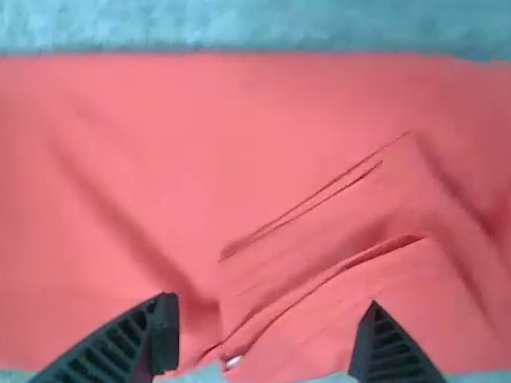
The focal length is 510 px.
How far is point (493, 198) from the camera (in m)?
0.20
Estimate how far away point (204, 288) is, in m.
0.23
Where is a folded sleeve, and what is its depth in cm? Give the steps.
Location: (338, 239)
Opposite edges: (202, 53), (202, 365)
Size in the image = 365 - 53 = 312 px
True size ≈ 13.9 cm
Depth = focal length * true size / size in the image = 510 * 13.9 / 312 = 22.7 cm
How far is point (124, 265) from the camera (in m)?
0.24
